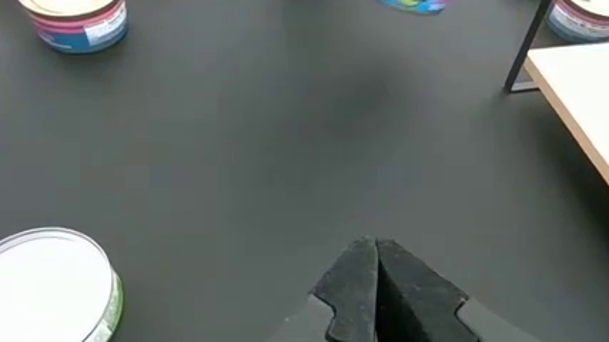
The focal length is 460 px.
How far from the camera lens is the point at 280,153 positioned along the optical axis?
1.269 ft

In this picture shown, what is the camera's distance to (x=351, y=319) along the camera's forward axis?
0.066 m

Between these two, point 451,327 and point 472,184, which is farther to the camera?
point 472,184

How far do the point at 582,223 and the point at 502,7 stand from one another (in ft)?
0.988

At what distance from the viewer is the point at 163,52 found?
44.9 cm

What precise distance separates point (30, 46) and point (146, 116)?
14.3cm

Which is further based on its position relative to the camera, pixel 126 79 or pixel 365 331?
pixel 126 79

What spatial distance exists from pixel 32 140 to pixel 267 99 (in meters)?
0.192

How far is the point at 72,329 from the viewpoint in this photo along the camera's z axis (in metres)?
0.259

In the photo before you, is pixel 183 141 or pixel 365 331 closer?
pixel 365 331

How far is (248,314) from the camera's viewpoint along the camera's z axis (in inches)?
11.98

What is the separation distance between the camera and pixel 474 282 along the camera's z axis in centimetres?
32.9

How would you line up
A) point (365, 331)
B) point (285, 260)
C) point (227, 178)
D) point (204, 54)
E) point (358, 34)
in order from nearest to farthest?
point (365, 331) → point (285, 260) → point (227, 178) → point (204, 54) → point (358, 34)

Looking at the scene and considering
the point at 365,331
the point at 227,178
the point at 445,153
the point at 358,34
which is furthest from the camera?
the point at 358,34

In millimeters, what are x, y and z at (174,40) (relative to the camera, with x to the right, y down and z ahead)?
(-126, -128, 460)

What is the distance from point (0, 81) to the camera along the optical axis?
41.0 cm

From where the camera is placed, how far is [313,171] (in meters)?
0.377

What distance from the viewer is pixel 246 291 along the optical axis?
31.4cm

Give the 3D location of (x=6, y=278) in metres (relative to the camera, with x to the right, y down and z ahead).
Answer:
(-0.171, 0.062, 0.274)

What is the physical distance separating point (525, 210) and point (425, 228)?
9.2 cm

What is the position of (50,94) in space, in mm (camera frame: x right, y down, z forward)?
(-216, -65, 405)

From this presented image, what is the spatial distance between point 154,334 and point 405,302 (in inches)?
10.16

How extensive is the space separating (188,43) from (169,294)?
256 mm
